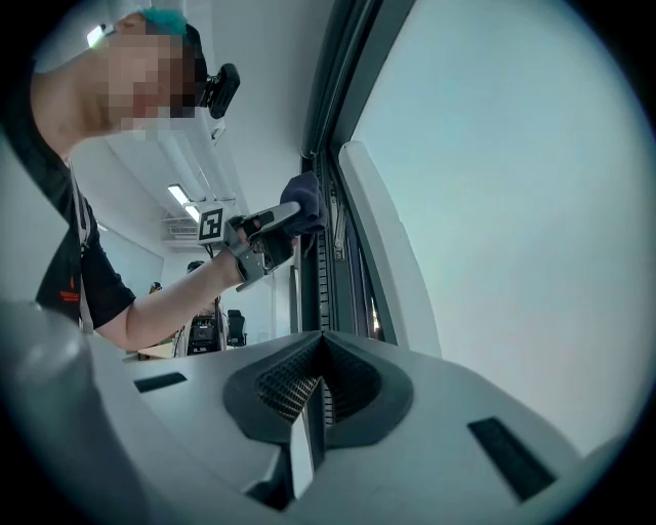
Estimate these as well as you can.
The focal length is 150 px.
1. the depth at the spot at (315, 283)?
Approximately 11.8 inches.
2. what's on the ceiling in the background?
lit white lights
3. what's the gap in depth from the spot at (233, 232) to the cloth @ (304, 195)
Approximately 1.4 inches.
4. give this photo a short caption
person holding up a dark cloth
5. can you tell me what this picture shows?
a fisheye view over a grey gripper of a person in a dark short-sleeved top, wearing a device on their head and another on their hand, reaching toward a dark vertical frame in a bright white room.
